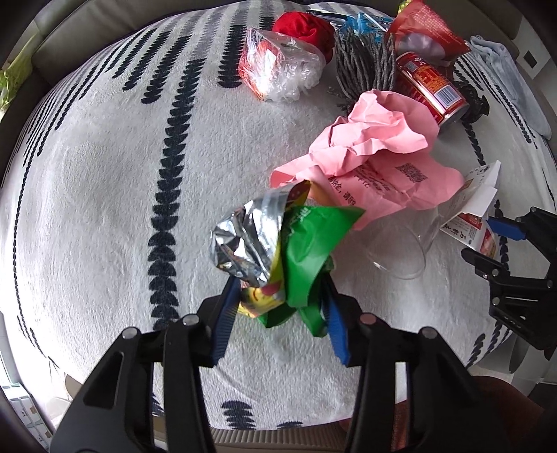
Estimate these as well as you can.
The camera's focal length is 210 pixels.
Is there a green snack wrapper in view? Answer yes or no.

Yes

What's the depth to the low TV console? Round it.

I can't answer that: there isn't a low TV console in the photo.

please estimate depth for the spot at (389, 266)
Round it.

The estimated depth of the spot at (389, 266) from the camera is 16 centimetres.

